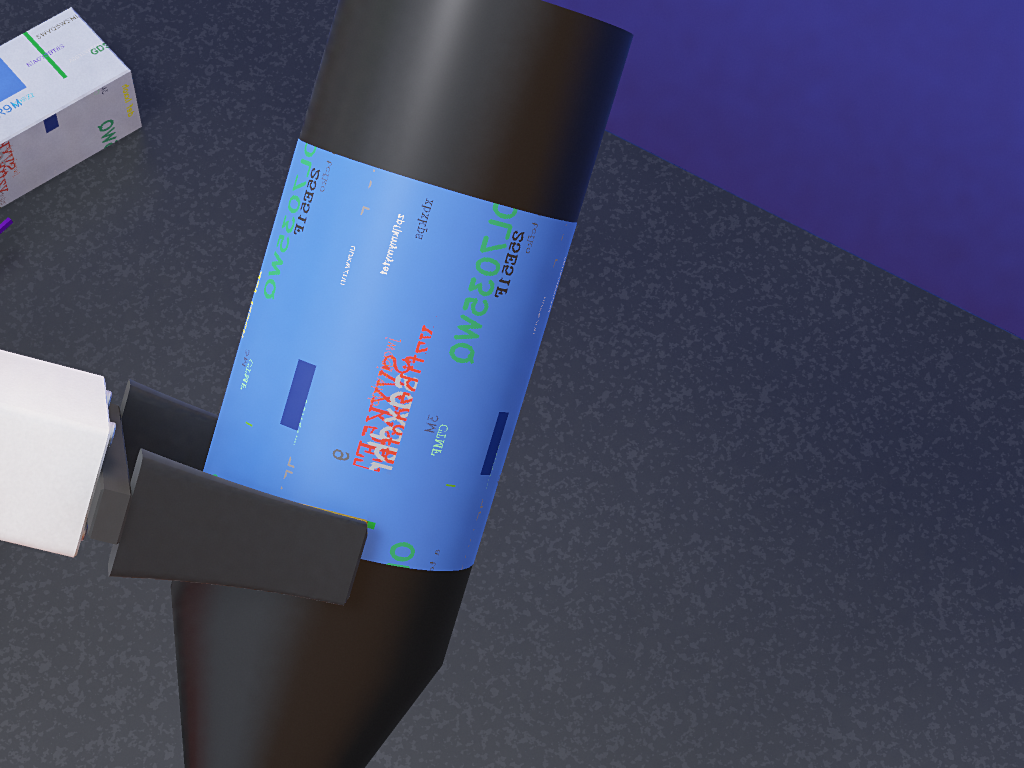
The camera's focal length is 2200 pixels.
[request] If you stretched a string from the spot at column 525, row 42 straight to the spot at column 553, row 484, how long would it be? (Unit: cm) Just the number.
[reply] 41.6
[request] If you stretched a string from the spot at column 128, row 118 straight to the spot at column 219, row 387, how long would it be? (Unit: cm) Just the number.
[reply] 13.4
[request] If you stretched a string from the spot at column 170, row 733 straight to the spot at column 164, row 399, how long would it be? (Unit: cm) Just the number.
[reply] 31.0
[request] Taking 200 centimetres as the threshold, is the spot at column 553, row 484 beyond it from the camera?
[reply] No.
